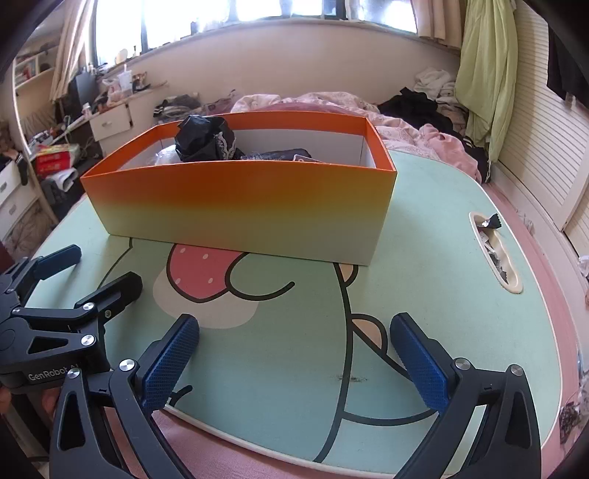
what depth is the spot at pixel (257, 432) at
8.0 centimetres

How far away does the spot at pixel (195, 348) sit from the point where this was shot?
10.8 centimetres

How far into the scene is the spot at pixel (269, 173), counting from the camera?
11.2 centimetres

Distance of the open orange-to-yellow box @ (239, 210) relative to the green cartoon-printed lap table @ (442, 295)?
14.8 centimetres

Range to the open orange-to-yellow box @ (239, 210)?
13.2 centimetres

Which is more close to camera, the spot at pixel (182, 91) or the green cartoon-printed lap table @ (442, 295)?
the green cartoon-printed lap table @ (442, 295)

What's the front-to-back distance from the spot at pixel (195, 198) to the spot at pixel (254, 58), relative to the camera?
78.8 centimetres

